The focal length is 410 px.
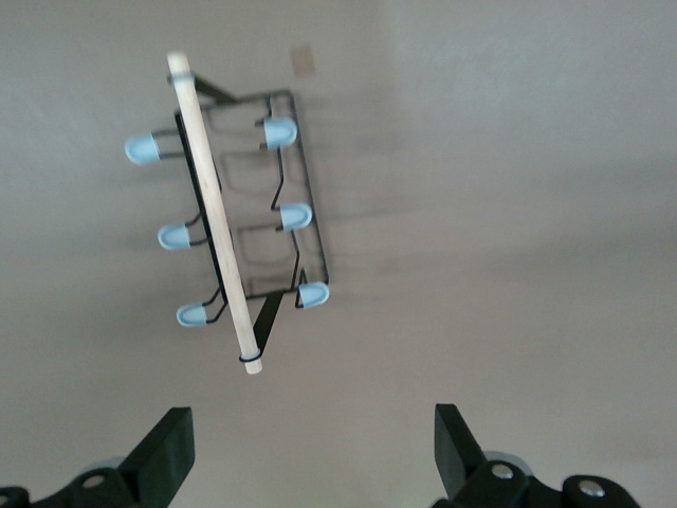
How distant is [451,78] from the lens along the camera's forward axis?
451 millimetres

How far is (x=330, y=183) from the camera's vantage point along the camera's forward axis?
1.565 ft

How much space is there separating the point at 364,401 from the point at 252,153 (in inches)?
13.84

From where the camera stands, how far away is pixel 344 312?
0.520 m

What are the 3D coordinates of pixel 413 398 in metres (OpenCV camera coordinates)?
(0.097, 0.190, 0.556)

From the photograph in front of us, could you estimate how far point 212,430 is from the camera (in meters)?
0.561

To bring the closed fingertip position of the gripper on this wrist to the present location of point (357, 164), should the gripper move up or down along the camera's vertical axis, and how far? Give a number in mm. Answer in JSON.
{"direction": "up", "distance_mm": 170}

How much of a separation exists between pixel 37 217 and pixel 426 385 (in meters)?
0.526

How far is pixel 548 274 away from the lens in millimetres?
515

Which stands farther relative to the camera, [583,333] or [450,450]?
[583,333]

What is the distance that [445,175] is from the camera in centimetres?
47.9

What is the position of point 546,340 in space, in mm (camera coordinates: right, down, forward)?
(271, 108, 539)

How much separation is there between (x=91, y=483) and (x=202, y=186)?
222 mm

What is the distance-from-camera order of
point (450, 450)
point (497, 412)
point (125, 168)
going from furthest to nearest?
point (497, 412)
point (125, 168)
point (450, 450)

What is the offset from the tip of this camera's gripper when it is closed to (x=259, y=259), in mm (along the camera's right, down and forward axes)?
(-89, -61, 334)

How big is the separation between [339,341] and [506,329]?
21.9 centimetres

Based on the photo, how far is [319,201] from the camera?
48.2cm

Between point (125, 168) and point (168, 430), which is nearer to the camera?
point (168, 430)

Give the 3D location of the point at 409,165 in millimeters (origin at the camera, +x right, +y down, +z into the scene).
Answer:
(79, -108, 474)

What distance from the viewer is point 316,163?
47.0 centimetres

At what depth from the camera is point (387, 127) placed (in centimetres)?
46.2

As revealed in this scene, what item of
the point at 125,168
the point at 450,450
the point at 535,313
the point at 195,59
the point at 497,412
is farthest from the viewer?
the point at 497,412

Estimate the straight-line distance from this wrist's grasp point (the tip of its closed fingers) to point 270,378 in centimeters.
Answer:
39.9

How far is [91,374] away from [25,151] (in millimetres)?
283

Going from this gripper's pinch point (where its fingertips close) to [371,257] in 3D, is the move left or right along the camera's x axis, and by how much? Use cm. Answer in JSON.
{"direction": "right", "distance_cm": 4.7}

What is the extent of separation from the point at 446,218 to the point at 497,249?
7.6 cm
